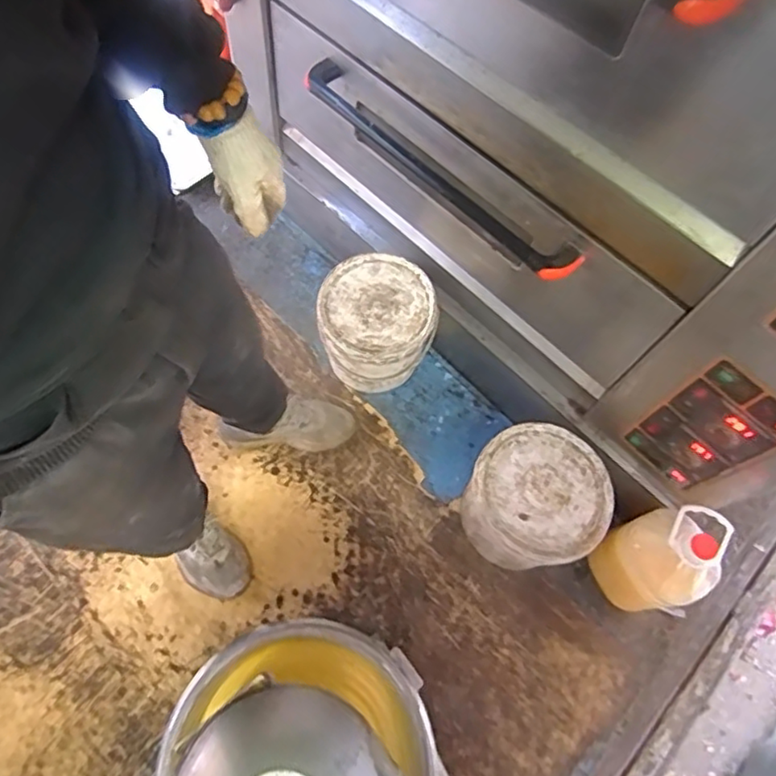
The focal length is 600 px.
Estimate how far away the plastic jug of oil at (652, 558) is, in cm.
108.9
